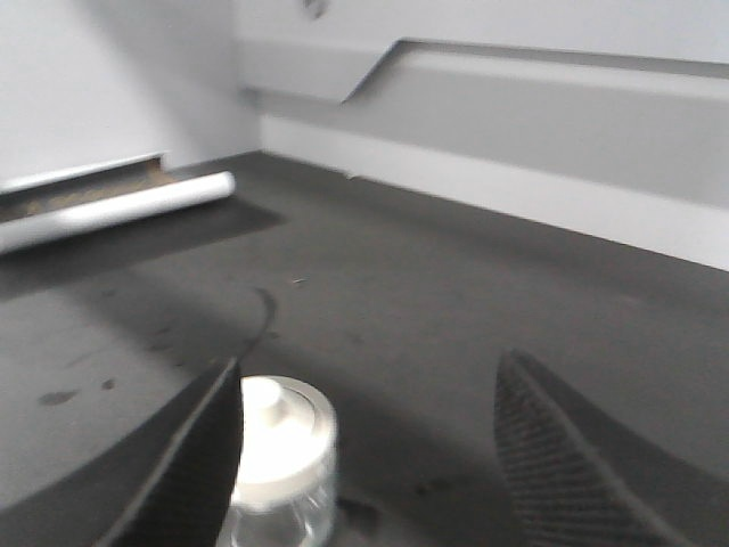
Looking through the camera, the spot at (620, 288) is about 25.5 inches away.
From where the picture was taken, the spot at (248, 501) is about 10.9 inches away.
From the camera's viewpoint, the closer of the spot at (382, 30) and the spot at (262, 171) is the spot at (382, 30).
From the viewpoint, the spot at (355, 527) is farther than the spot at (641, 479) by approximately 10.8 inches.
Judging by eye, the spot at (269, 391) is 11.8 inches from the camera.
The vector from the spot at (641, 479) to the spot at (355, 527) has a length of 12.2 inches.
